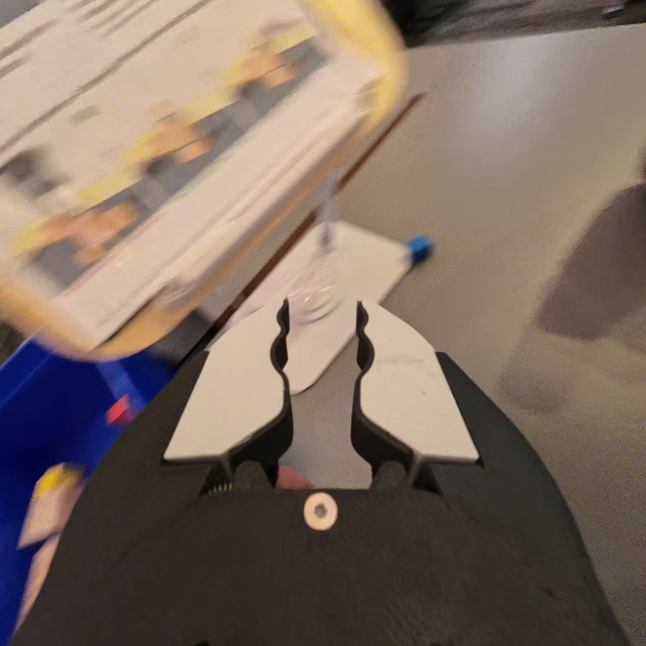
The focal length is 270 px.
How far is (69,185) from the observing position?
0.571 feet

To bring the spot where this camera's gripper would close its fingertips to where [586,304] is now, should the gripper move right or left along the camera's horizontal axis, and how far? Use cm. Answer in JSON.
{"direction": "right", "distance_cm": 24.1}

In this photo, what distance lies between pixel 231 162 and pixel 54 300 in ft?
0.490

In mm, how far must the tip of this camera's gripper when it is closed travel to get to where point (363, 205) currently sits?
323

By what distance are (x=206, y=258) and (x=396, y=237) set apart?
0.263 metres

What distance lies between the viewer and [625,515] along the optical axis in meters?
0.182

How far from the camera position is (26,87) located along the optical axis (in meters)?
0.166

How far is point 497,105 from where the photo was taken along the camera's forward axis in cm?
41.0

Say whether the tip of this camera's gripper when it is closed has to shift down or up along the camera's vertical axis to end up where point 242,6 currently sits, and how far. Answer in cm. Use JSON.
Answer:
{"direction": "up", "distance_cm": 22.1}

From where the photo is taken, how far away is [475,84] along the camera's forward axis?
1.479 ft

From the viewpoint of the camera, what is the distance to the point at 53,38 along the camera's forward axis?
169 millimetres

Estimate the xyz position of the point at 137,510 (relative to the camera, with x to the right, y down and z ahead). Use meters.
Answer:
(-0.036, 0.036, 0.052)

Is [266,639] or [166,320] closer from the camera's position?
[266,639]

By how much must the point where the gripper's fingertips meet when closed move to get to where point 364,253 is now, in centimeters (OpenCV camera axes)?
(5.6, -8.3, 22.0)

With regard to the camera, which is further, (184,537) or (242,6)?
(242,6)

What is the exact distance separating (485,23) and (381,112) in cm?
297.3

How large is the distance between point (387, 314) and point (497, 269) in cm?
24.9

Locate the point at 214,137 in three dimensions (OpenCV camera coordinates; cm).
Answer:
(-7.8, -13.3, 19.4)

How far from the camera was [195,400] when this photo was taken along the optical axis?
75mm

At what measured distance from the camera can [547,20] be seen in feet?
5.859

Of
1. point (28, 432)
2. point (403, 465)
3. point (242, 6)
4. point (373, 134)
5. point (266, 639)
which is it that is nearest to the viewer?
point (266, 639)

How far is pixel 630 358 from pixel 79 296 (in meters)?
0.413

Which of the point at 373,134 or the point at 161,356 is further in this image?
the point at 373,134

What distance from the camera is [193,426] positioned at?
68 millimetres

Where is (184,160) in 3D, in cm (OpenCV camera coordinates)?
(-9.7, -11.4, 19.0)

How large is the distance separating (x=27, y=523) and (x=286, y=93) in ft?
1.605

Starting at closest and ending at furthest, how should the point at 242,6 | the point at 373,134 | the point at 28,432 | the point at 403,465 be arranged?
the point at 403,465 < the point at 242,6 < the point at 28,432 < the point at 373,134
